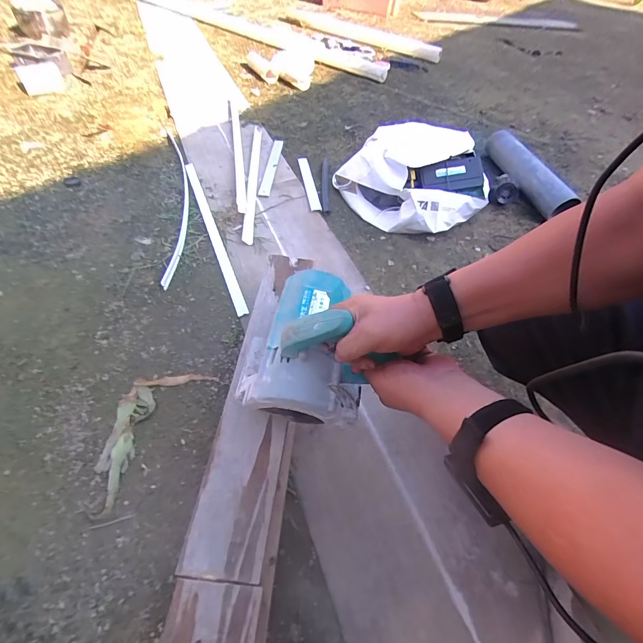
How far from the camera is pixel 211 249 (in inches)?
32.59

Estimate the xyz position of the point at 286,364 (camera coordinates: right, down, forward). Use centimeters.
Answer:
(-4.1, 5.1, 41.5)

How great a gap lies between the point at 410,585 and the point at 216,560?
257 mm

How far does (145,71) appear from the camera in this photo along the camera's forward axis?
1547 mm

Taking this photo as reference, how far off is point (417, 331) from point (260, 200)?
73.0cm

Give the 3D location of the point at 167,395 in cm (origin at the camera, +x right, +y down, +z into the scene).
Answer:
(-26.1, 12.5, 59.2)

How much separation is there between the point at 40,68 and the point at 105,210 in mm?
898

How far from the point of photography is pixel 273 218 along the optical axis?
3.002 ft

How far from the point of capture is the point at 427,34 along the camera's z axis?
202.4 cm

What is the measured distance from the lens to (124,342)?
65.1cm

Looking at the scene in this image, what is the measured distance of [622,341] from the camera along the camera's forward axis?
371 millimetres

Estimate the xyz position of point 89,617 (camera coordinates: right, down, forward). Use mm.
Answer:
(-274, 350, 411)

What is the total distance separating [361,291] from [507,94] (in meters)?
1.354

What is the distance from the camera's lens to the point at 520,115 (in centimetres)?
141.3

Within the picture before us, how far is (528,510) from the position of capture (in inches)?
9.29

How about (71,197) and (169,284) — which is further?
(71,197)

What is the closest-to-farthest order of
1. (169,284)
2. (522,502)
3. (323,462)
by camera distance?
(522,502) → (323,462) → (169,284)

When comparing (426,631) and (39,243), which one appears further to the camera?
(39,243)

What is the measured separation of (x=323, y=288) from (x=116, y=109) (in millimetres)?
1335

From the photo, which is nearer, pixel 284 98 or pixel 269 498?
pixel 269 498

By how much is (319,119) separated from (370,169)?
1.745 feet

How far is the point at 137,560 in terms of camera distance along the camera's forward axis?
450 mm

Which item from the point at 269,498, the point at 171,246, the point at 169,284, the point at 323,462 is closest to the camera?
the point at 269,498
